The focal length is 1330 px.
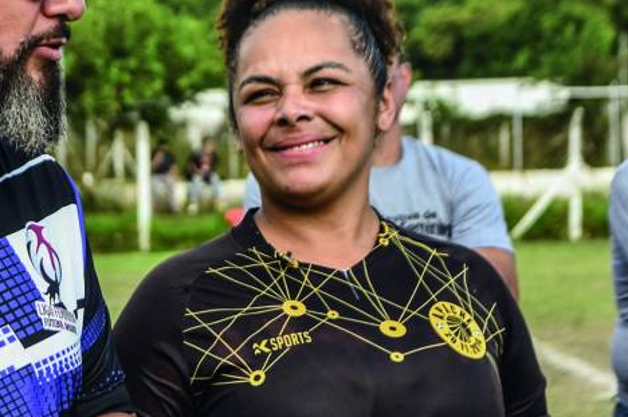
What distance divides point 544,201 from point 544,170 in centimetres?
1169

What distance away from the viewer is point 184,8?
7059 cm

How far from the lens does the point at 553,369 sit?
1195cm

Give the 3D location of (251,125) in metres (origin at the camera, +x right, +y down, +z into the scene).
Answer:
(-0.16, -0.22, 3.51)

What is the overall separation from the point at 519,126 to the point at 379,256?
1480 inches

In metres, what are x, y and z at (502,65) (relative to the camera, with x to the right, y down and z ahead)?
(8.37, -6.41, 60.78)

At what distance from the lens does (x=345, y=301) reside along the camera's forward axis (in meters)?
3.17

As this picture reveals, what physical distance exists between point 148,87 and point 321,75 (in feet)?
89.5

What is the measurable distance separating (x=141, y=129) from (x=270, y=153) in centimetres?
2796

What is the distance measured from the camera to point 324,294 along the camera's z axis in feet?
10.4

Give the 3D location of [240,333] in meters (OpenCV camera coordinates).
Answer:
(-0.17, 0.29, 3.08)

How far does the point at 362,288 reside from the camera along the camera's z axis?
3.19m

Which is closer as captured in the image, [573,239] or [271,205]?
[271,205]

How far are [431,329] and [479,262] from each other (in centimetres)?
35

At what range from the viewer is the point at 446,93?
147ft

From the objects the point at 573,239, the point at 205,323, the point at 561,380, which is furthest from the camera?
the point at 573,239

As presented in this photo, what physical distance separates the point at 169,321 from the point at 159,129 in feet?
96.6

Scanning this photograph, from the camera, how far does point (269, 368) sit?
119 inches

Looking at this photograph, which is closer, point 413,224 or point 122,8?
point 413,224

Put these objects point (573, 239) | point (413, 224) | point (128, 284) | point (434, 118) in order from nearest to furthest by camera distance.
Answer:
1. point (413, 224)
2. point (128, 284)
3. point (573, 239)
4. point (434, 118)

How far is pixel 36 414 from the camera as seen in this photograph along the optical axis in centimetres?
264

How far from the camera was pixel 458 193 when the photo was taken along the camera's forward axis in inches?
238

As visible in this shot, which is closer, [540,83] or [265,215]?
[265,215]
